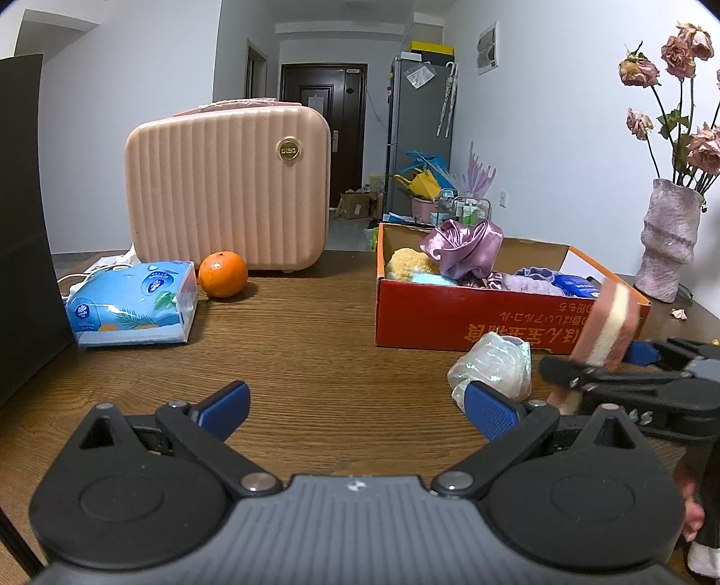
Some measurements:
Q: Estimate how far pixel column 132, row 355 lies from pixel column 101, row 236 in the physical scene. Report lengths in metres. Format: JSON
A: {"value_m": 3.23}
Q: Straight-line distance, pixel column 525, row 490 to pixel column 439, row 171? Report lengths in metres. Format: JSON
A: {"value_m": 2.43}
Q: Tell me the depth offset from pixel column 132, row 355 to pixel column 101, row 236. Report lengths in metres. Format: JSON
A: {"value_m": 2.22}
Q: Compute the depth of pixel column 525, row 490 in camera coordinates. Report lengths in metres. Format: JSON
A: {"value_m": 0.05}
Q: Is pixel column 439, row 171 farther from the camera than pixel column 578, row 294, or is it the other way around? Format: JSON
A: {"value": "pixel column 439, row 171"}
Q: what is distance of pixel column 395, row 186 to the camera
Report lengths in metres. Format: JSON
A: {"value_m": 2.87}
